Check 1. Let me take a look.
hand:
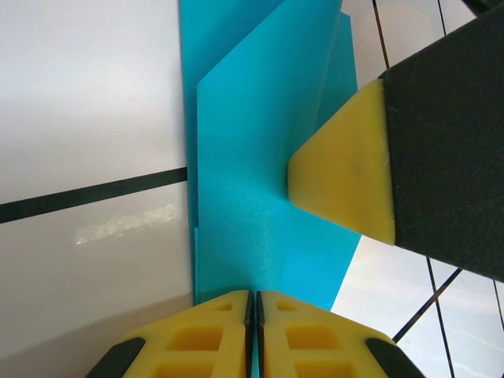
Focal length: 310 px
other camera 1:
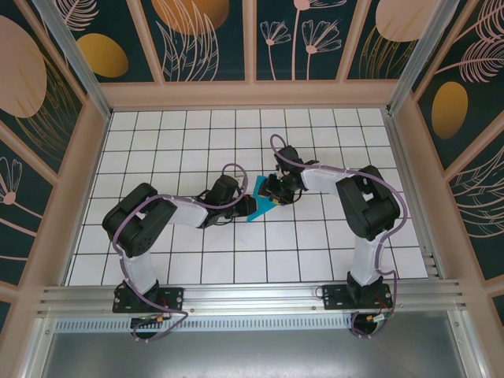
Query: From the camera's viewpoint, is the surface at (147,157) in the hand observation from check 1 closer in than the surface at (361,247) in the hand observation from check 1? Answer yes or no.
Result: Yes
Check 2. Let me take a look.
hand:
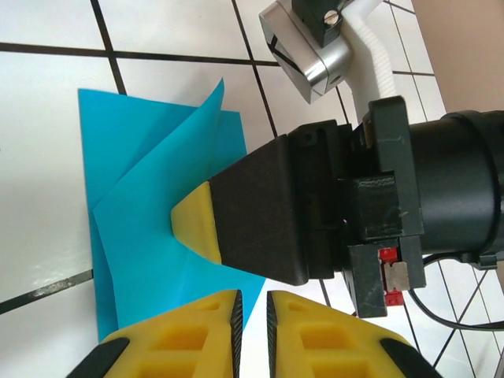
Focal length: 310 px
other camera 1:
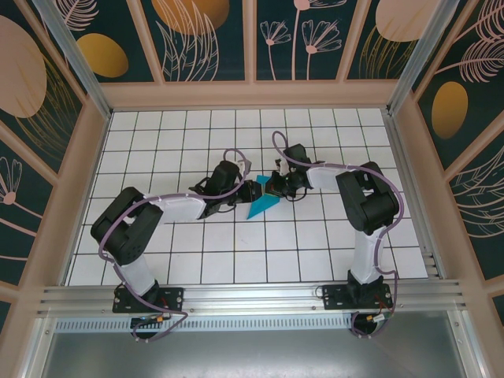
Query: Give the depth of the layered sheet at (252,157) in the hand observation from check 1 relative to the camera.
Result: Around 10.2 cm
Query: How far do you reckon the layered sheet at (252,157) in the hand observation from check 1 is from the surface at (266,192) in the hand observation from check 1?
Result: Around 1.3 cm
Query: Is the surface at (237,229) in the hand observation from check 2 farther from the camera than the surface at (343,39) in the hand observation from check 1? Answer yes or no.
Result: No
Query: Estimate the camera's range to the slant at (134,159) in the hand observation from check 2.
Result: Around 15.2 cm
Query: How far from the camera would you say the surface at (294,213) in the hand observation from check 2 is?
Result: Around 11.9 cm
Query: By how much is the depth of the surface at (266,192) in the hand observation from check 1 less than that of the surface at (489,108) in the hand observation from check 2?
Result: 38.6 cm
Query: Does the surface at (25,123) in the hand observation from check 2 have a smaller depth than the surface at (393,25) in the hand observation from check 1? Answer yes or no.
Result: Yes
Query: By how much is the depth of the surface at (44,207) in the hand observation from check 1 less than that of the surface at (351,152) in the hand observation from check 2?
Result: 5.1 cm
